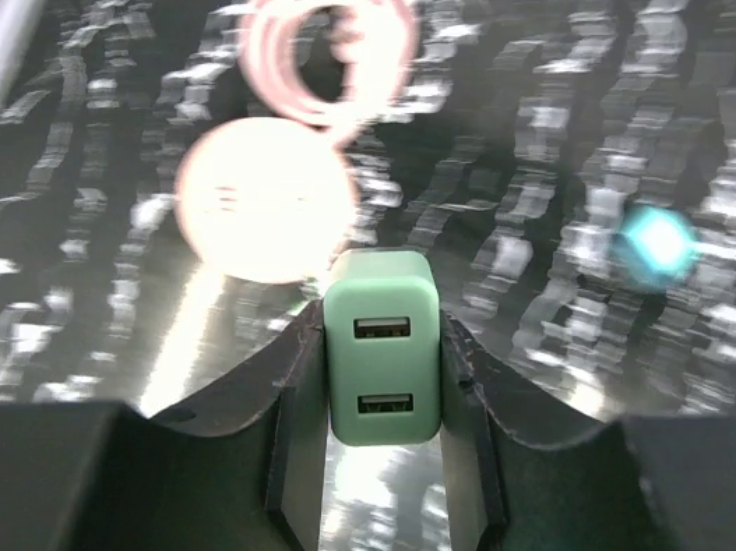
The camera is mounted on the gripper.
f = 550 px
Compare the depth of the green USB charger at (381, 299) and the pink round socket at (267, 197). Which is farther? pink round socket
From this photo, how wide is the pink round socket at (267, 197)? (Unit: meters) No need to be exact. 0.11
